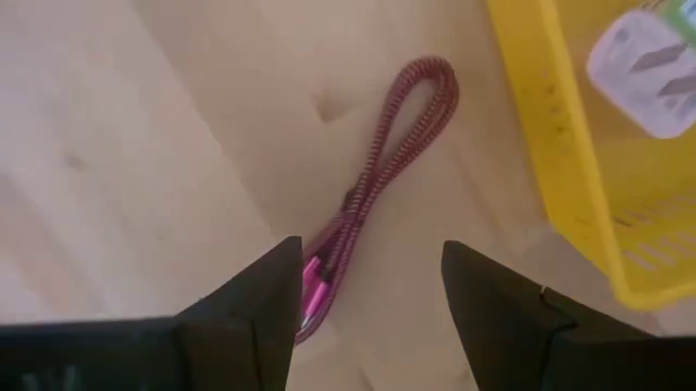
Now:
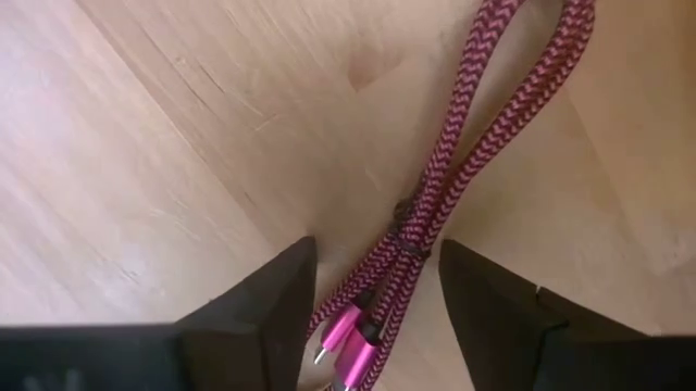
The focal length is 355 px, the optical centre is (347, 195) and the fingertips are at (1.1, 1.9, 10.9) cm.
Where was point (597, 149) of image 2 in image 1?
[469, 171]
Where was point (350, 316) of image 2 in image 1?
[313, 265]
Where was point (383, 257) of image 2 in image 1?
[334, 226]
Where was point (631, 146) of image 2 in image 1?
[489, 171]
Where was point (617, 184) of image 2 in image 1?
[484, 193]
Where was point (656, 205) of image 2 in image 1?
[509, 208]
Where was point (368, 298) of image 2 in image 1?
[324, 253]
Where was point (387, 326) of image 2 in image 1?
[336, 273]
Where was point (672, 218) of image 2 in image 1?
[520, 217]
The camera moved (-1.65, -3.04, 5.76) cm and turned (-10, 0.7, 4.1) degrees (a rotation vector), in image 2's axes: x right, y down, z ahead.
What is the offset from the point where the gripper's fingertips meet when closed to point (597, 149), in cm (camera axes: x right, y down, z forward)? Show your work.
Same point in image 1: (469, 171)
Lens distortion: small
Corrected for the turn = (469, 171) rotated by (10, -0.7, -4.1) degrees = (463, 99)
Shift in x = 463 − 597 = -134 px
Pixels from centre = 463 − 347 = 116 px
Depth = (focal length × move right − pixels from centre × move ahead) ÷ shift = (355 × (-1.65) − 116 × 5.76) ÷ (-134) = (-585.75 − 668.16) ÷ (-134) = -1253.91 ÷ (-134) = 9.4 cm
Right of the camera = (x − centre x) × depth ÷ focal length = (597 − 347) × 9.4 ÷ 355 = 6.6 cm
Down from the camera = (y − centre y) × depth ÷ focal length = (149 − 195) × 9.4 ÷ 355 = -1.2 cm
Offset = (right, down, depth) − fingertips = (6.6, -1.2, 9.4) − (1.1, 1.9, 10.9) = (5.5, -3.1, -1.5) cm
If I closed now, would that point be between the fingertips? no
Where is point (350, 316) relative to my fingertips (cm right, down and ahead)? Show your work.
Same point in image 1: (313, 265)
Lens distortion: small
Corrected for the turn = (313, 265) rotated by (10, -0.7, -4.1) degrees = (312, 205)
Shift in y = 205 − 316 = -111 px
Pixels from centre = 205 − 195 = 10 px
Depth = (focal length × move down − pixels from centre × move ahead) ÷ shift = (355 × (-3.04) − 10 × 5.76) ÷ (-111) = (-1079.2 − 57.6) ÷ (-111) = -1136.8 ÷ (-111) = 10.2 cm
Right of the camera = (x − centre x) × depth ÷ focal length = (350 − 347) × 10.2 ÷ 355 = 0.1 cm
Down from the camera = (y − centre y) × depth ÷ focal length = (316 − 195) × 10.2 ÷ 355 = 3.5 cm
Offset = (right, down, depth) − fingertips = (0.1, 3.5, 10.2) − (1.1, 1.9, 10.9) = (-1.0, 1.6, -0.7) cm
If I closed now, would that point be between the fingertips? maybe
